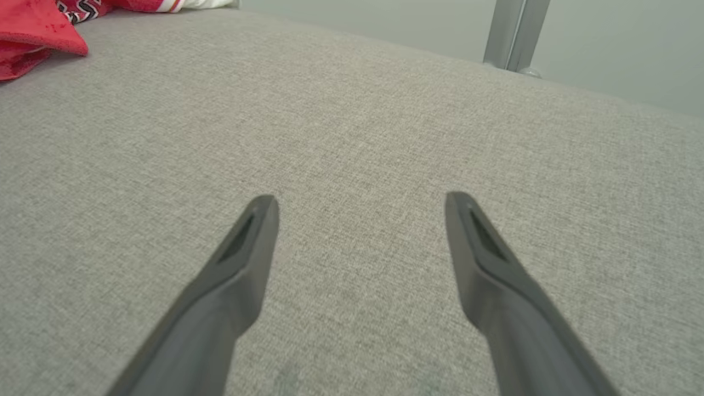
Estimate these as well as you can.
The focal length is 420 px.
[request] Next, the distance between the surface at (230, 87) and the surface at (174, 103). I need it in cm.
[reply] Straight line: 3.9 centimeters.
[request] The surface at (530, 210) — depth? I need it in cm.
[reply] 20.2 centimeters, roughly.
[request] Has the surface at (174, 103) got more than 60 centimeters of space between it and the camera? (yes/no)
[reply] No.
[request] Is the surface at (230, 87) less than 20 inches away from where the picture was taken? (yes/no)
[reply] Yes.
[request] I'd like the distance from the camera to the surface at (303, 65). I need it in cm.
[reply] That's 32.0 centimeters.
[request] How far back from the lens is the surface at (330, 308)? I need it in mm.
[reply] Maybe 162 millimeters.
